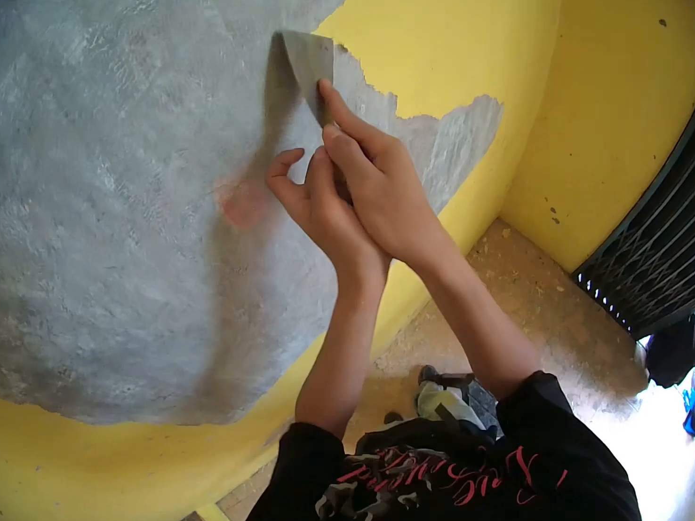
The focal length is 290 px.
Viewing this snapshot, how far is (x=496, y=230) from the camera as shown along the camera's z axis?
175.3 cm

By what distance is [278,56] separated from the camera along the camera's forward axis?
0.617 feet

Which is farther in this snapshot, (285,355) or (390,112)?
(285,355)

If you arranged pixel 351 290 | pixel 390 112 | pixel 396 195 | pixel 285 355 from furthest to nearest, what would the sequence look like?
pixel 285 355 > pixel 390 112 > pixel 351 290 > pixel 396 195

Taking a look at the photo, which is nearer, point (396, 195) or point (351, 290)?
point (396, 195)

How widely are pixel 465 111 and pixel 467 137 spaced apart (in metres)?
0.094

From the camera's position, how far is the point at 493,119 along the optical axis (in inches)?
25.78

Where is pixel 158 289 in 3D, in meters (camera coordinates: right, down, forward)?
(-0.186, 0.029, 0.238)

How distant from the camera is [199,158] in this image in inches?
7.82

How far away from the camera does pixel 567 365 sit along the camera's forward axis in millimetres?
1259

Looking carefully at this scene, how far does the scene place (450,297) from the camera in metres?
0.227

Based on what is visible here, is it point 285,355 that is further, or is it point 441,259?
point 285,355

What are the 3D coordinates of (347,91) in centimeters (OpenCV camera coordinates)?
(0.0, -17.9, 27.0)

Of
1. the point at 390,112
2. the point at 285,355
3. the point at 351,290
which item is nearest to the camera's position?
the point at 351,290

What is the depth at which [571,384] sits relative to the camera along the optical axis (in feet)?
3.905

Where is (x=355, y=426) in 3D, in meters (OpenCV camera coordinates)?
(0.043, 0.869, 1.335)

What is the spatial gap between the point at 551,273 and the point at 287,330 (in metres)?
1.774

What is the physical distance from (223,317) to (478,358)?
1.016 feet

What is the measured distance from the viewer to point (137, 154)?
0.155 meters

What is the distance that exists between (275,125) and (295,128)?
0.121 ft

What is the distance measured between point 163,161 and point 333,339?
0.216 m

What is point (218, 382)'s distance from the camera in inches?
17.18

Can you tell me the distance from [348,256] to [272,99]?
150mm
